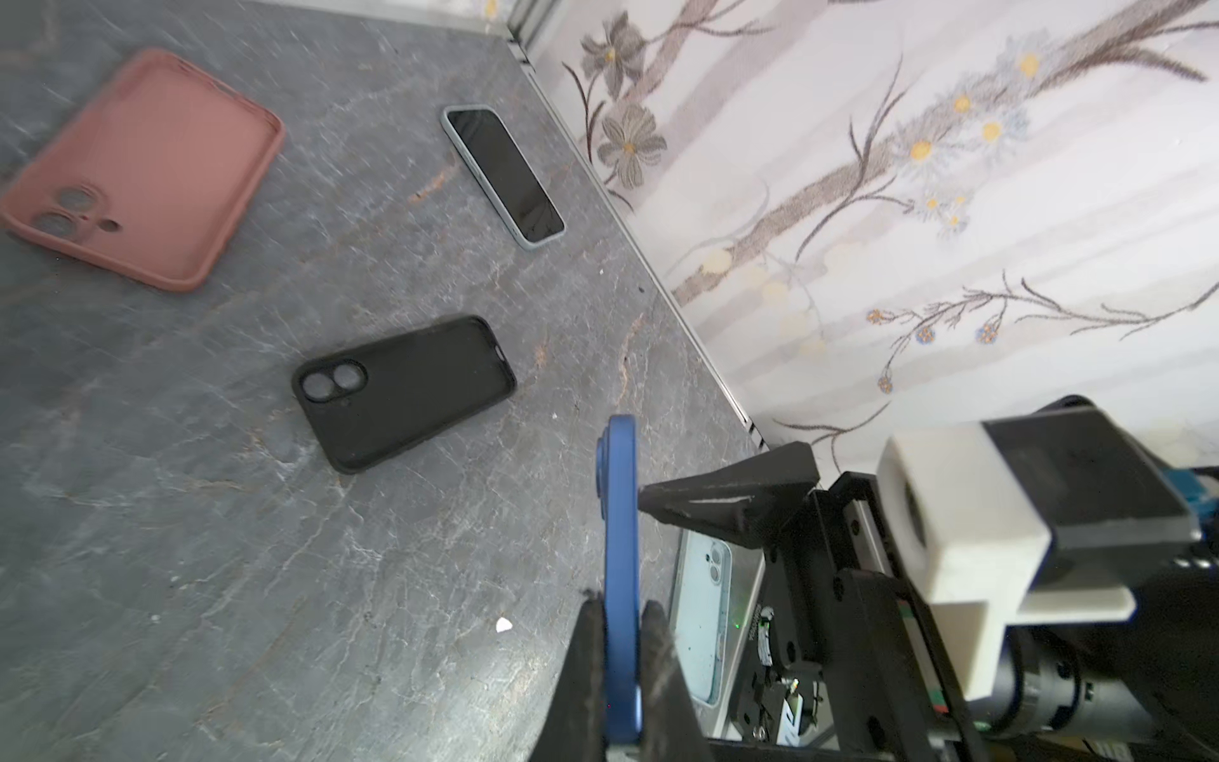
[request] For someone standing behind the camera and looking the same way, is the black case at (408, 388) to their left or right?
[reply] left
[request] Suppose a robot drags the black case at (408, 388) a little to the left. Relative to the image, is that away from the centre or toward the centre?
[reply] away from the centre
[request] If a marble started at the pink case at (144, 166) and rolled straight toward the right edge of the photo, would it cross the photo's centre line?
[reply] yes
